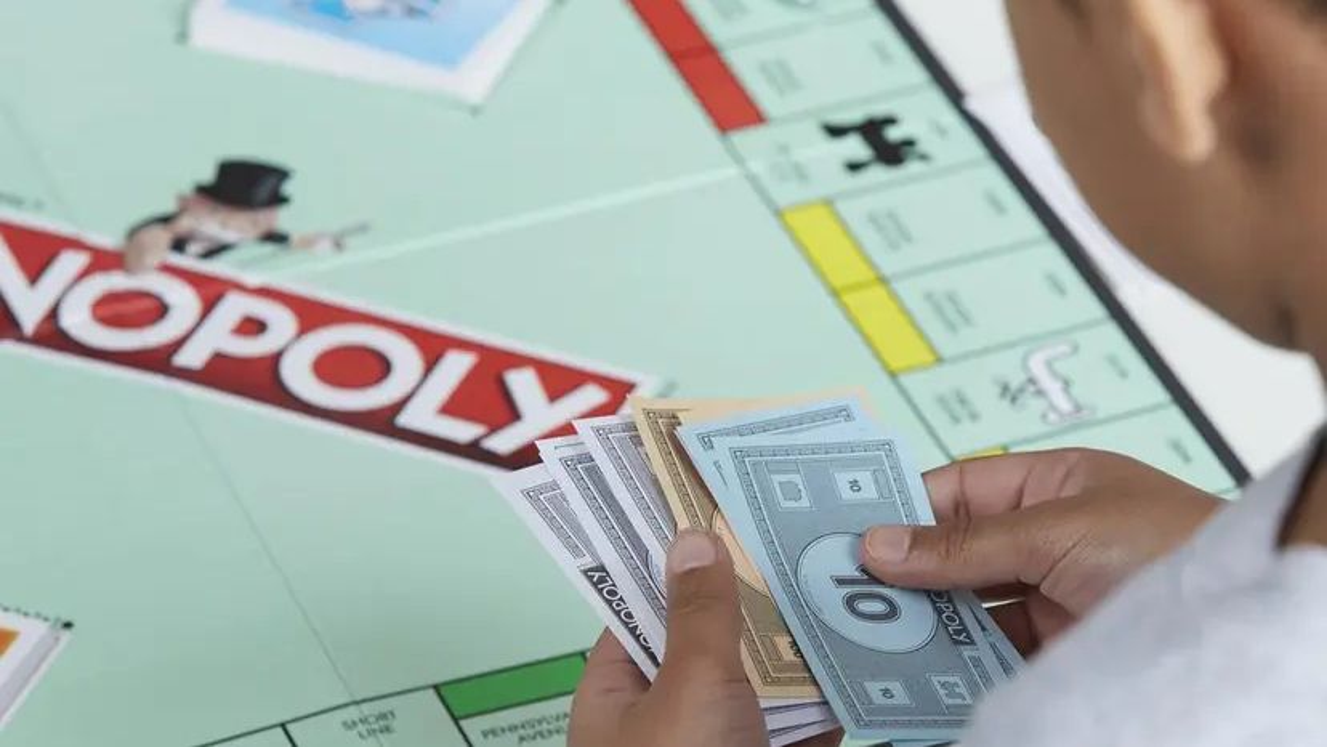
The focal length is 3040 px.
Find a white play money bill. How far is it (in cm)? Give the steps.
Location: (611, 534)
Endpoints: (556, 438), (665, 643)
Size in pixels = sqrt((665 - 556)^2 + (643 - 438)^2) = 232 px
Real size: about 7.3 cm
Distance from the camera = focal length * real size / size in pixels = 3040 * 7.3 / 232 = 95.7 cm
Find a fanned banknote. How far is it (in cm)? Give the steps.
Location: (705, 513)
Endpoints: (689, 401), (789, 696)
Size in pixels = sqrt((789 - 689)^2 + (696 - 401)^2) = 311 px
Real size: about 9.8 cm
Distance from the camera = focal length * real size / size in pixels = 3040 * 9.8 / 311 = 95.8 cm
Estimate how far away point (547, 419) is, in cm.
107.4
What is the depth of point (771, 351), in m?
1.116
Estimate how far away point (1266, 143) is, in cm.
69.1
